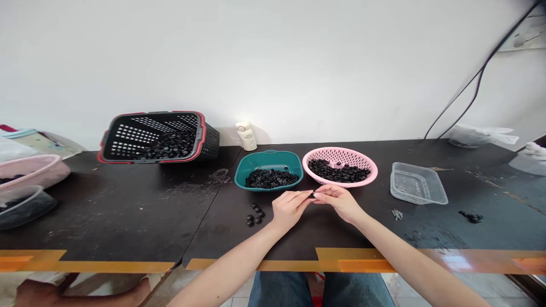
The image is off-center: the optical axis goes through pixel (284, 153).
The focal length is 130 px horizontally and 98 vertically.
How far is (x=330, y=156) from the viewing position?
22.19 inches

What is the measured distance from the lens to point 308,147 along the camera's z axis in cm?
76.1

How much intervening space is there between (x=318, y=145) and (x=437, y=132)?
1.974 feet

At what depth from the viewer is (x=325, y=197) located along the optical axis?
0.302 m

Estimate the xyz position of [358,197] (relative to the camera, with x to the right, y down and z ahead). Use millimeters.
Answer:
(235, 187, 431)

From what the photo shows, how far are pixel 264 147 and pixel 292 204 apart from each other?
49.6 centimetres

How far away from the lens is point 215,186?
494 mm

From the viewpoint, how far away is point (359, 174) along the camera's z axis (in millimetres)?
448

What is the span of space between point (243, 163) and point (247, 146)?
205 mm

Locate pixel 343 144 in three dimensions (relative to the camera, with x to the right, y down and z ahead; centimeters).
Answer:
(31.6, -6.8, 72.0)

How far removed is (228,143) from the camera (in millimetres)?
716

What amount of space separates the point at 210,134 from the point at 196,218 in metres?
0.400

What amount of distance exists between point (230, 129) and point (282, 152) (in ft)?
1.190

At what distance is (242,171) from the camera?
466 mm

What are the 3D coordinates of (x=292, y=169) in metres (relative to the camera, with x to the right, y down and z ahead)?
(0.031, 0.083, 0.544)

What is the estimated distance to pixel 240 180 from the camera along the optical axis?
17.26 inches

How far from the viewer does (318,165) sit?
511 millimetres

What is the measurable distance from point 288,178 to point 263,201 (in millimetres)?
125
